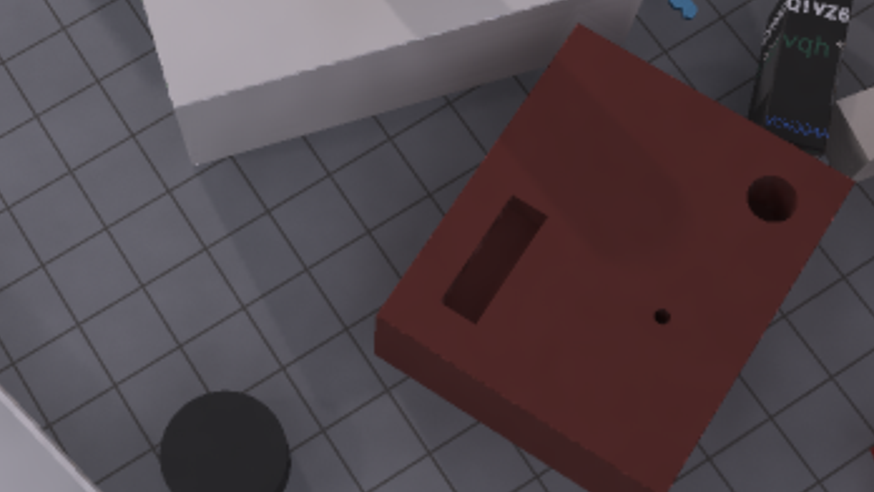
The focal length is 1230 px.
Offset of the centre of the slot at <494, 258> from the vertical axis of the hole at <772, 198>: 107 mm
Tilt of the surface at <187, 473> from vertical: 90 degrees
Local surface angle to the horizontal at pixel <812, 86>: 0 degrees
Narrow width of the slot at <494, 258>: 16 mm
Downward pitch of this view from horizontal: 70 degrees
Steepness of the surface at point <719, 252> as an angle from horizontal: 0 degrees
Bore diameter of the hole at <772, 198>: 19 mm
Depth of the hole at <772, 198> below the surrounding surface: 25 mm
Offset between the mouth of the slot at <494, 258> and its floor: 13 mm
